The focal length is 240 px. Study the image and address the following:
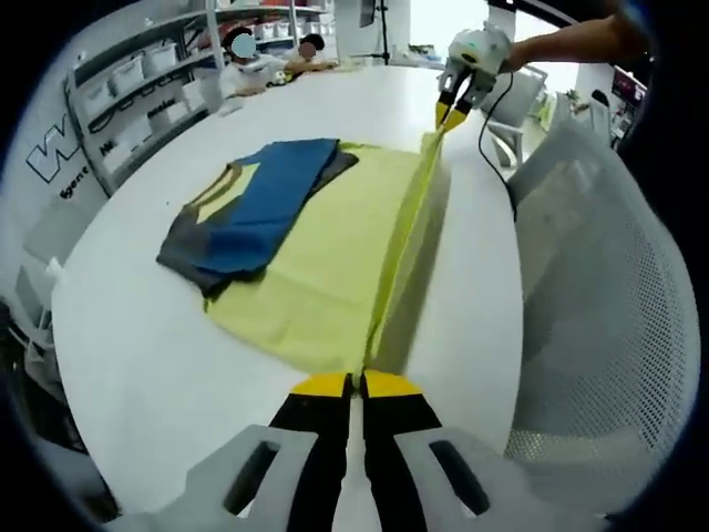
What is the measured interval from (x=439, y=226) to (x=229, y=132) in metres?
0.653

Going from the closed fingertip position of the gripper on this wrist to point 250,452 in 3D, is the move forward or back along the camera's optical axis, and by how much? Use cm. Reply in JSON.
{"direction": "back", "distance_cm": 7.9}

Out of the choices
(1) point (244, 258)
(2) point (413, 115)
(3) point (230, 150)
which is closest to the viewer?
(1) point (244, 258)

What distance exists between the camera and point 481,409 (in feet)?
0.474

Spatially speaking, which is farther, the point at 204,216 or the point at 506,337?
the point at 204,216

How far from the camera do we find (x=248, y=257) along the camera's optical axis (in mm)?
233

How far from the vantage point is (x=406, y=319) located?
19.6 centimetres

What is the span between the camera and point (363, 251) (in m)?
0.241

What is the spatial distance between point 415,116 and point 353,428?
2.008ft

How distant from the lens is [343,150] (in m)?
0.377

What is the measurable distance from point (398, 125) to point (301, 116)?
268 millimetres

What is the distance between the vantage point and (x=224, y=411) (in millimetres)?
148

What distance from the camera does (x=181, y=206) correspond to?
327 mm

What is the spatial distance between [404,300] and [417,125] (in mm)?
429

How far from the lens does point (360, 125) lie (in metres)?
0.450

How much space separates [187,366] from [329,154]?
34.8 cm

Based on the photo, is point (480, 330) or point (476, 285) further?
point (476, 285)

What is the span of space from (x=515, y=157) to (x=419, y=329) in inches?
43.70

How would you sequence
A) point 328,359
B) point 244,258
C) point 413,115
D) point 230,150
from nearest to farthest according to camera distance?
1. point 328,359
2. point 244,258
3. point 230,150
4. point 413,115

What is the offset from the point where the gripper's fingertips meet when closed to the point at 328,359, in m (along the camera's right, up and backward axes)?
(-0.022, -0.025, -0.053)

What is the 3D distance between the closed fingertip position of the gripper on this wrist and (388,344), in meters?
0.067

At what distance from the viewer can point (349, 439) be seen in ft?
0.456

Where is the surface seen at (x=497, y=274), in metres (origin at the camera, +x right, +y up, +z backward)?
(0.147, -0.010, -0.218)

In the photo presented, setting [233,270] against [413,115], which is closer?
[233,270]

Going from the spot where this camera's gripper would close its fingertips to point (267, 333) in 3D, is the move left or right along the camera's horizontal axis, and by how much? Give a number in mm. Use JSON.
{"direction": "left", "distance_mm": 79}

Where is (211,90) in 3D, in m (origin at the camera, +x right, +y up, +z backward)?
(-1.282, 1.514, -1.298)

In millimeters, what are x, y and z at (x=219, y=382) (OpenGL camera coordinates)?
(-124, -104, -163)
